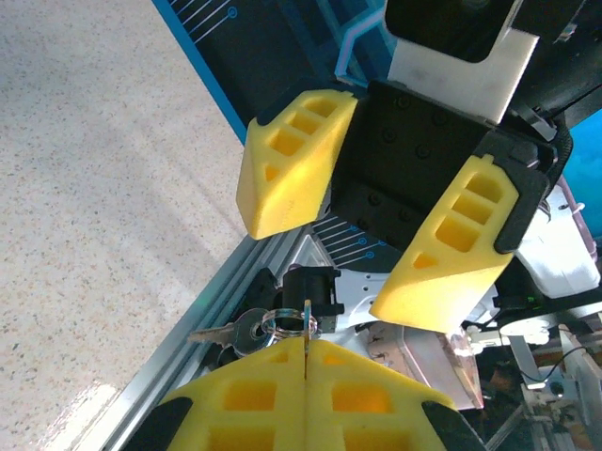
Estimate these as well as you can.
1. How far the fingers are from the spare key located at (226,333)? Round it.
39cm
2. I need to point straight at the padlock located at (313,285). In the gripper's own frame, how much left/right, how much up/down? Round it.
right: 1cm, down: 20cm
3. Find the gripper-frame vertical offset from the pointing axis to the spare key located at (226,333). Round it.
down: 26cm
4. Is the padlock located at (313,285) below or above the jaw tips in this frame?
above
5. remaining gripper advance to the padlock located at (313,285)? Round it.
30cm
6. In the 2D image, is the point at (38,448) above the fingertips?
no
